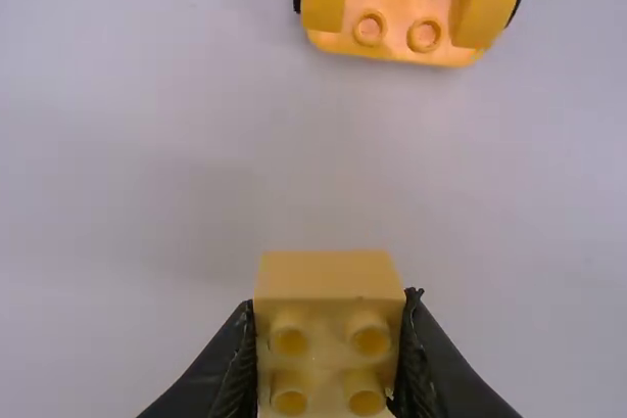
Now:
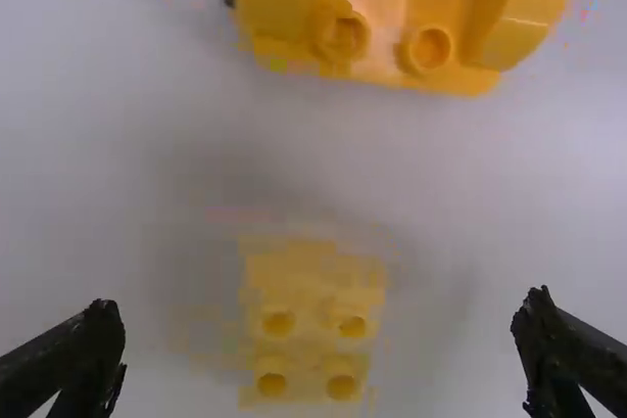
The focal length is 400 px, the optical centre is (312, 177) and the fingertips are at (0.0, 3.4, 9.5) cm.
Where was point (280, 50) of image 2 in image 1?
[329, 38]
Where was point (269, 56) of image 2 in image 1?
[322, 43]
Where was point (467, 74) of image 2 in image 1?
[456, 51]
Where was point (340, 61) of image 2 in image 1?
[369, 45]
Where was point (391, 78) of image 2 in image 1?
[404, 55]
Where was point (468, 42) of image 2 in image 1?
[454, 28]
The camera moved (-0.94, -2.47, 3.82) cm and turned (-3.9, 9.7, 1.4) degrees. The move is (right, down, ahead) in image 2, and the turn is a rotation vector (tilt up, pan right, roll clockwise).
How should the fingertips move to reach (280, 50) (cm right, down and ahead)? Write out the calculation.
Match in image 1: (329, 38)
Lens distortion: small
Without the rotation = (329, 38) rotated by (3.9, -9.7, -1.4) degrees = (257, 6)
Parallax in y = 6 - 50 = -44 px
Pixels from centre = 6 - 177 = -171 px
Depth = (focal length * move down - pixels from centre * move ahead) / parallax = (400 * (-2.47) - (-171) * 3.82) / (-44) = (-988 - (-653.22)) / (-44) = -334.78 / (-44) = 7.6 cm
Right of the camera = (x - centre x) * depth / focal length = (280 - 312) * 7.6 / 400 = -0.6 cm
Down from the camera = (y - centre y) * depth / focal length = (50 - 177) * 7.6 / 400 = -2.4 cm
Offset = (right, down, depth) - fingertips = (-0.6, -2.4, 7.6) - (0.0, 3.4, 9.5) = (-0.6, -5.8, -1.9) cm
Would closing now pinch that exact spot? no
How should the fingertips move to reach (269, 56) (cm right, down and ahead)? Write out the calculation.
Match in image 1: (322, 43)
Lens distortion: small
Without the rotation = (322, 43) rotated by (3.9, -9.7, -1.4) degrees = (249, 11)
Parallax in y = 11 - 56 = -45 px
Pixels from centre = 11 - 177 = -166 px
Depth = (focal length * move down - pixels from centre * move ahead) / parallax = (400 * (-2.47) - (-166) * 3.82) / (-45) = (-988 - (-634.12)) / (-45) = -353.88 / (-45) = 7.9 cm
Right of the camera = (x - centre x) * depth / focal length = (269 - 312) * 7.9 / 400 = -0.8 cm
Down from the camera = (y - centre y) * depth / focal length = (56 - 177) * 7.9 / 400 = -2.4 cm
Offset = (right, down, depth) - fingertips = (-0.8, -2.4, 7.9) - (0.0, 3.4, 9.5) = (-0.8, -5.8, -1.6) cm
Would closing now pinch that exact spot? no
